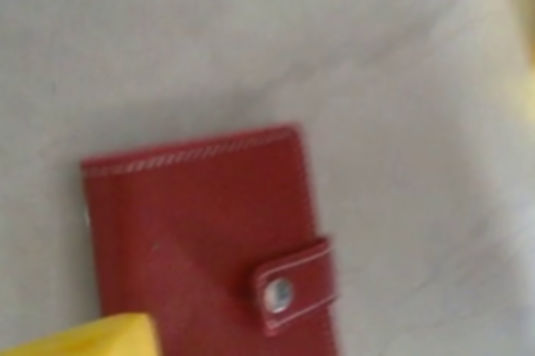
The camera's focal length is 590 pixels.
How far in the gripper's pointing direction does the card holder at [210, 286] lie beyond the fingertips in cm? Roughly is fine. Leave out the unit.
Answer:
7
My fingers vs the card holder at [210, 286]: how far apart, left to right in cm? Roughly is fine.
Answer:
4 to the left
